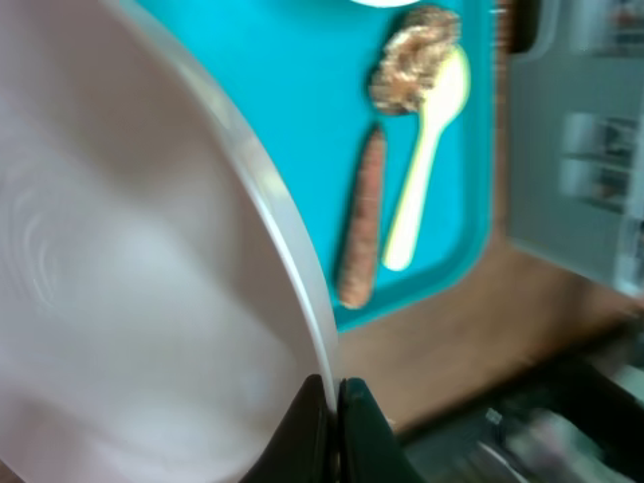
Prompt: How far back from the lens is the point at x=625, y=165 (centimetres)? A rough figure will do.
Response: That's 26 cm.

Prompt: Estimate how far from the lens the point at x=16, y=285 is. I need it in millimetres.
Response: Approximately 135 mm.

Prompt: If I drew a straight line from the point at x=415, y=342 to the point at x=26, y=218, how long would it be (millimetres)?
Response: approx 322 mm

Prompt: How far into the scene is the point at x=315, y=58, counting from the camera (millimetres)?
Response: About 250 mm.

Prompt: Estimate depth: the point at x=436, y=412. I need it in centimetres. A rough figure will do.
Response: 44 cm from the camera.

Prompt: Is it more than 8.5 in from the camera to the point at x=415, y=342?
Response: yes

